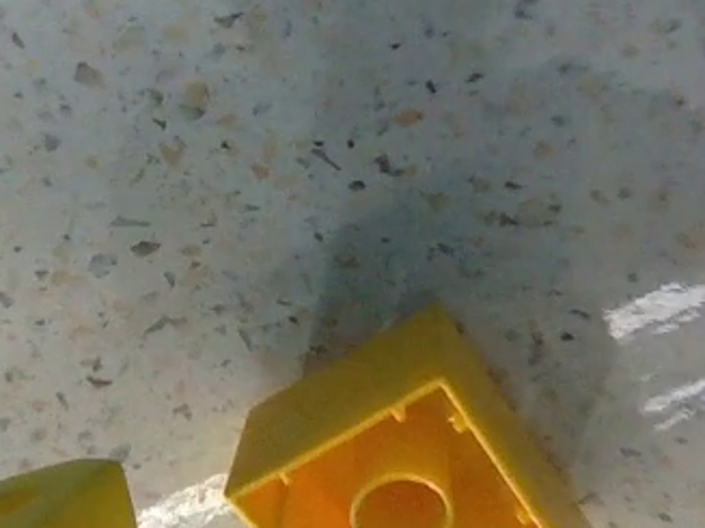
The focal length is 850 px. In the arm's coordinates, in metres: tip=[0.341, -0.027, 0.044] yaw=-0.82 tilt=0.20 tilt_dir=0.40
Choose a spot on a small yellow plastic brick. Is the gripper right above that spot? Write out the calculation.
Small yellow plastic brick: at (412, 520)
Going straight down, the gripper lands at: (462, 438)
Error right in the picture ≈ -0.007 m
Error up in the picture ≈ -0.012 m
Picture right, in the arm's axes = (cos(yaw), sin(yaw)) = (cos(-0.82), sin(-0.82)) = (0.682, -0.731)
Picture up, in the arm's axes = (-sin(yaw), cos(yaw)) = (0.731, 0.682)
Move = error right × picture right + error up × picture up = -0.007 × (0.682, -0.731) + (-0.012) × (0.731, 0.682) = (-0.014, -0.003) m
New position = tip + move = (0.341, -0.027) + (-0.014, -0.003) = (0.327, -0.030) m
Length of the move = √((-0.014)² + (-0.003)²) = 0.014 m
Lined up (within 0.02 m)? 0.014 < 0.02, so yes
